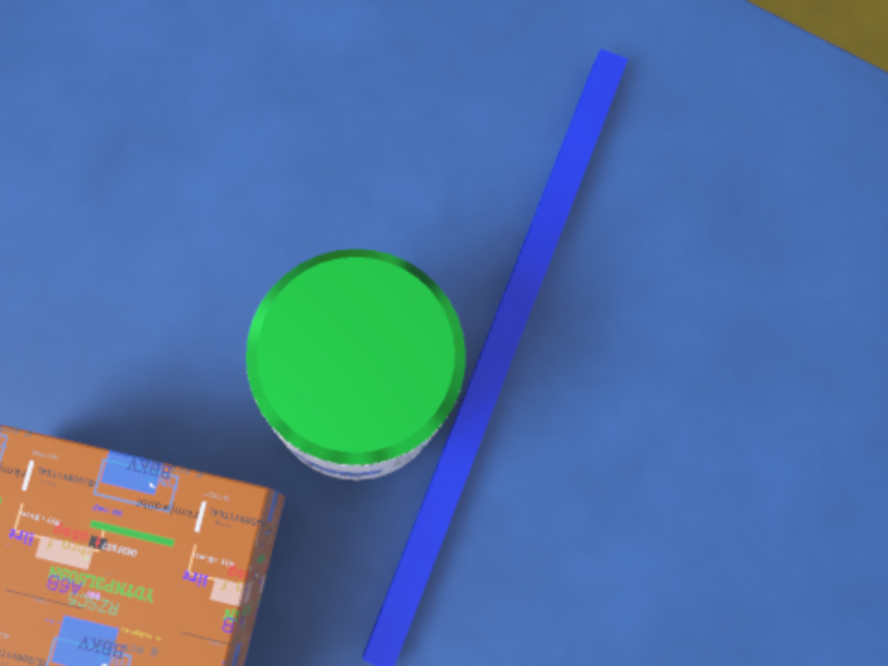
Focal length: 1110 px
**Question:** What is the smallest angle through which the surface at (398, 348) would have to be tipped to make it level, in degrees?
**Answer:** ~0°

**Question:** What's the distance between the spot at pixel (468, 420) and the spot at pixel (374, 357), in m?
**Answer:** ~0.104 metres

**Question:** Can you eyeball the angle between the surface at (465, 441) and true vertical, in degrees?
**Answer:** ~90°

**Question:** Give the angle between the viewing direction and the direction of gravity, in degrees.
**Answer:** ~11°

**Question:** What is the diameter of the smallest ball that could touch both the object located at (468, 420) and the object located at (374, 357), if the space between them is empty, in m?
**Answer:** ~0.006 metres

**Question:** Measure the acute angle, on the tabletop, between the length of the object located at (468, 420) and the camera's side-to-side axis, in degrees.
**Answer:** ~69°

